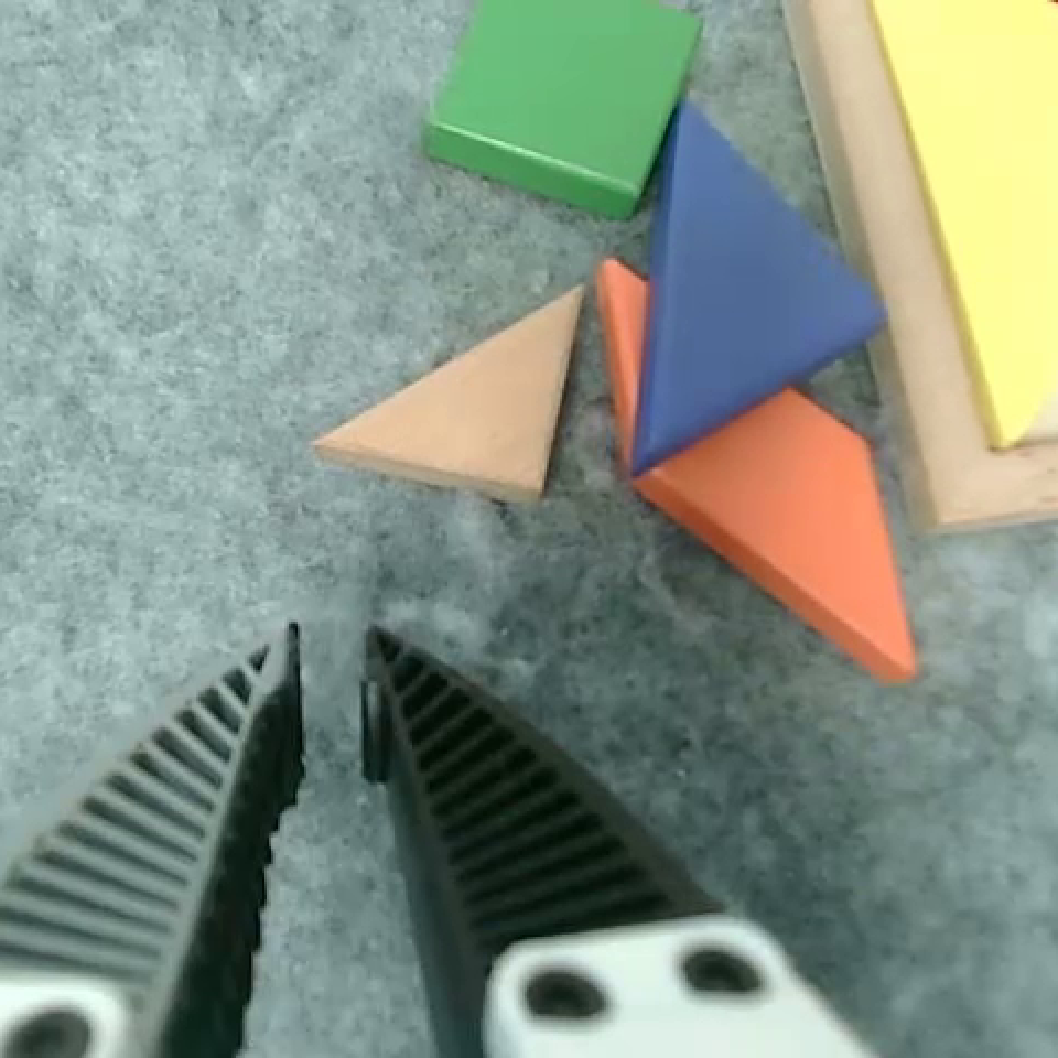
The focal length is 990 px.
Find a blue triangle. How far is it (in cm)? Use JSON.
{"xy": [732, 289], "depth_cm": 14.4}
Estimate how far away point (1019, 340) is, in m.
0.15
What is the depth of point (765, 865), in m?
0.14
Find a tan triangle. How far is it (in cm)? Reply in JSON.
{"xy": [468, 417], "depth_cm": 14.7}
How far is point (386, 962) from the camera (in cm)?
14.1
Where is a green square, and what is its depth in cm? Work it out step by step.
Pixel: (567, 93)
Edges: (458, 49), (668, 122)
Span in pixels = √((668 - 458)² + (122 - 49)²) = 222 px
Real span ≈ 3.5 cm
Distance from the camera = focal length × real span / span in pixels = 990 × 3.5 / 222 = 15.6 cm
